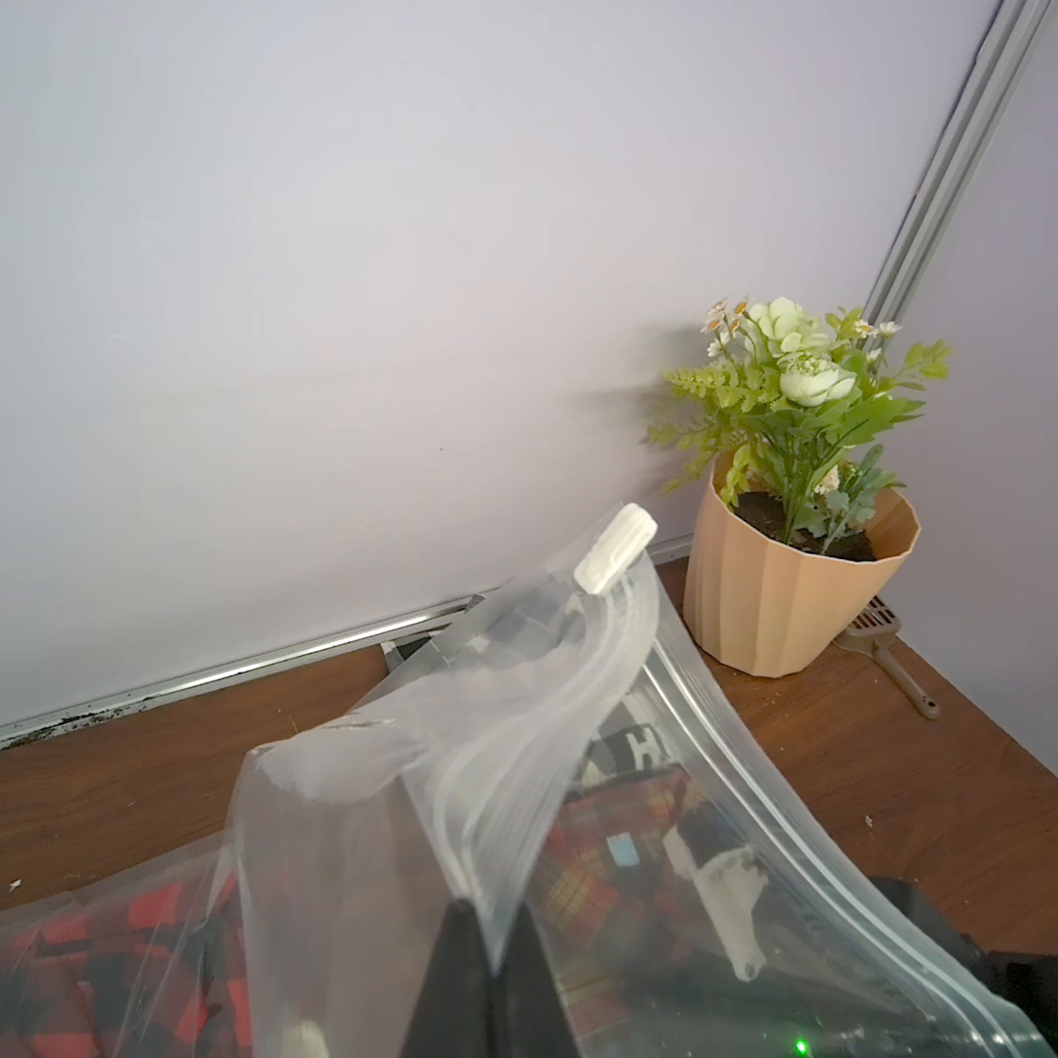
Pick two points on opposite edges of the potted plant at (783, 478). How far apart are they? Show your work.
Physical size ≈ 33.6 cm
Endpoints: (749, 672), (813, 316)
Apparent size = √((813 - 749)² + (672 - 316)²) = 362 px
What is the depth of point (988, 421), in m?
0.60
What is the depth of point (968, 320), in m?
0.60
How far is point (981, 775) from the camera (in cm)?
58.8
